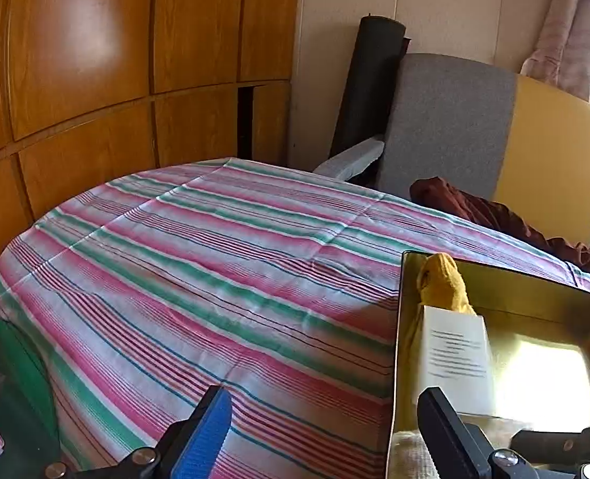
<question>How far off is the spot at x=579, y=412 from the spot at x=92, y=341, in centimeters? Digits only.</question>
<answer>46</answer>
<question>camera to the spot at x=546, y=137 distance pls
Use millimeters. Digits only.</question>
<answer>747</answer>
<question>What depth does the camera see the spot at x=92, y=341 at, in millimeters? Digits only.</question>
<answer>253</answer>
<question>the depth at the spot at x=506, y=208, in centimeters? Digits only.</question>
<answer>55</answer>
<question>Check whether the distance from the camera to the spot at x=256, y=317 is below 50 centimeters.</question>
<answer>yes</answer>
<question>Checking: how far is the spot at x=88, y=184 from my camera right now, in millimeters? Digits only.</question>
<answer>650</answer>
